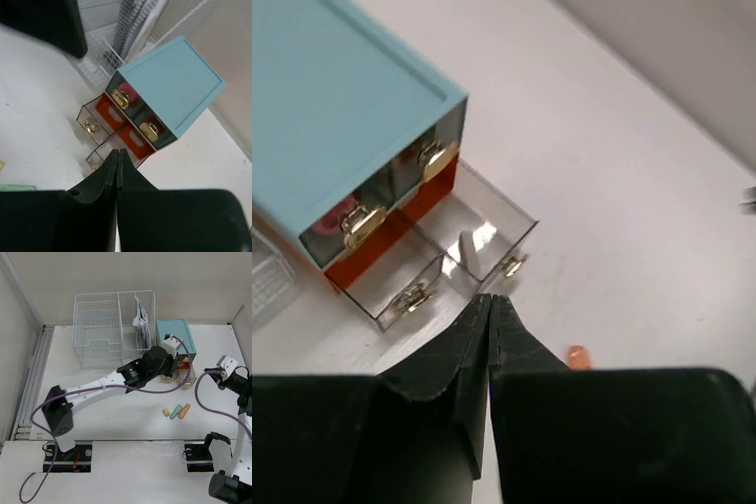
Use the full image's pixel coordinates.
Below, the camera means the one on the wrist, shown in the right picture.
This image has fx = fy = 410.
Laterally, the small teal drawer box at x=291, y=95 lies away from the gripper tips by 14.3 cm left.
